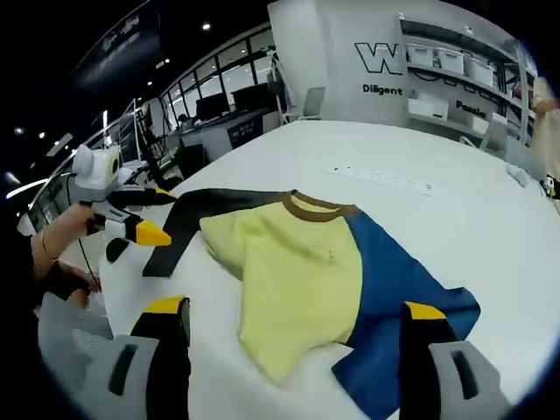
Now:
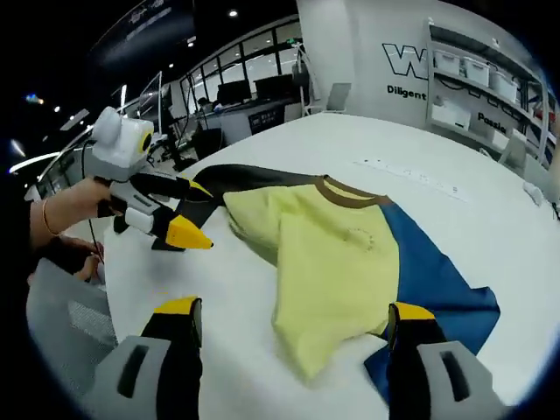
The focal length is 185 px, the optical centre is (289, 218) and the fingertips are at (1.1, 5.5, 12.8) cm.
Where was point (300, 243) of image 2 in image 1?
[263, 264]
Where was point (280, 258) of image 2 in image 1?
[244, 279]
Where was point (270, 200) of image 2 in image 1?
[236, 226]
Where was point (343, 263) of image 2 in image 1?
[301, 280]
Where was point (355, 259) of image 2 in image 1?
[315, 275]
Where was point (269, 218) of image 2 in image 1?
[235, 242]
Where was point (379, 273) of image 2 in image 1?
[338, 286]
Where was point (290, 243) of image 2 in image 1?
[254, 265]
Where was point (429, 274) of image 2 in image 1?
[396, 280]
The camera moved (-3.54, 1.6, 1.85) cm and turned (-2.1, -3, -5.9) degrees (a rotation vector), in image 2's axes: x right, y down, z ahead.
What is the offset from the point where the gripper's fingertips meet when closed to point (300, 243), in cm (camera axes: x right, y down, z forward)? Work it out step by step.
Same point in image 1: (263, 264)
Lens distortion: small
Without the rotation = (263, 264) rotated by (2.1, 3, 5.9) degrees = (269, 254)
Shift in x = 269 - 300 = -31 px
Pixels from centre = 269 - 289 = -20 px
Depth = (focal length × move right - pixels from centre × move ahead) / shift = (185 × (-3.54) - (-20) × 1.85) / (-31) = (-654.9 - (-37)) / (-31) = -617.9 / (-31) = 19.9 cm
Right of the camera = (x - centre x) × depth / focal length = (300 - 289) × 19.9 / 185 = 1.2 cm
Down from the camera = (y - centre y) × depth / focal length = (243 - 218) × 19.9 / 185 = 2.7 cm
From the fingertips = (right, down, depth) - fingertips = (1.2, 2.7, 19.9) - (1.1, 5.5, 12.8) = (0.1, -2.8, 7.1) cm
Between the fingers? no
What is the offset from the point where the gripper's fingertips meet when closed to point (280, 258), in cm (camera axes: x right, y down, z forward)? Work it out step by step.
Same point in image 1: (244, 279)
Lens distortion: too large to triangulate
Estimated depth ≈ 17.7 cm
Right of the camera = (x - centre x) × depth / focal length = (280 - 289) × 17.7 / 185 = -0.9 cm
Down from the camera = (y - centre y) × depth / focal length = (258 - 218) × 17.7 / 185 = 3.8 cm
From the fingertips = (right, down, depth) - fingertips = (-0.9, 3.8, 17.7) - (1.1, 5.5, 12.8) = (-2.0, -1.7, 4.9) cm
Between the fingers? no
